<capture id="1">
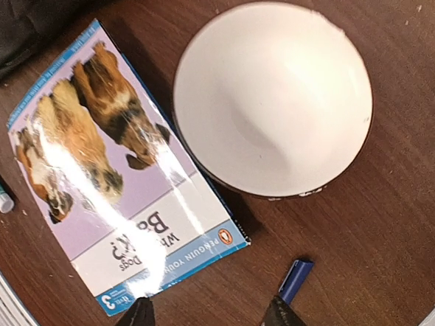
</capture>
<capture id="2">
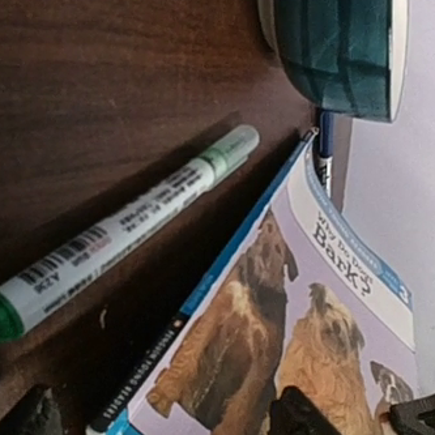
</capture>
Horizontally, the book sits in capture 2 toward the right.
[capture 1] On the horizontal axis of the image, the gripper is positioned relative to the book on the right.
